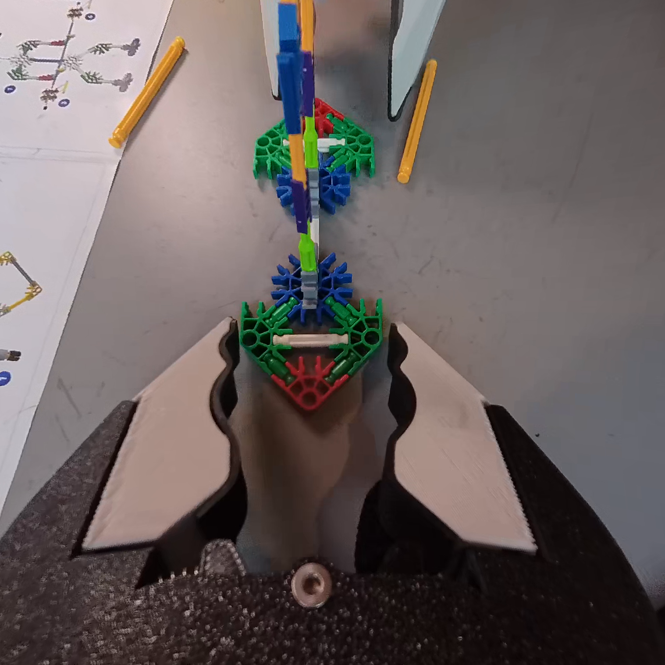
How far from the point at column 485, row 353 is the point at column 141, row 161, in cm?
20.7 cm
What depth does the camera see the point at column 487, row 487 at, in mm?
70 mm
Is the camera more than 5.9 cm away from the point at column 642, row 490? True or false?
true
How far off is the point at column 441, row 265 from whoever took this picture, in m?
0.178 m
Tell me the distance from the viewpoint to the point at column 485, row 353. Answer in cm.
16.1 cm
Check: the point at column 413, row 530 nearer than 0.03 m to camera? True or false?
false
